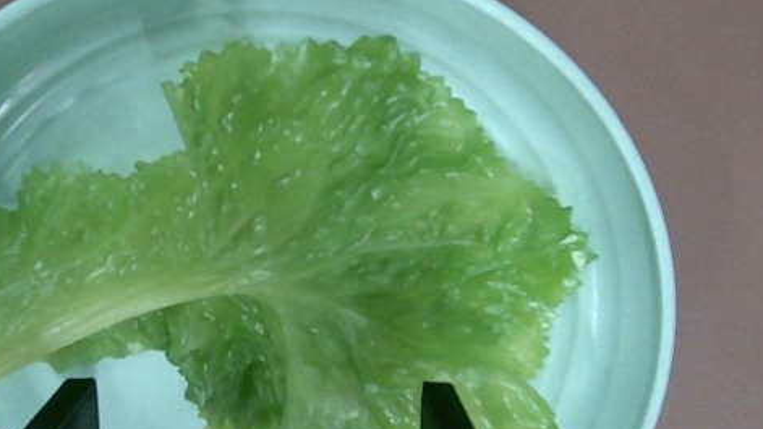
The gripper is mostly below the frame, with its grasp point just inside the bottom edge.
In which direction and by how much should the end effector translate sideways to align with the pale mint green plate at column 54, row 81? 4.3 cm left
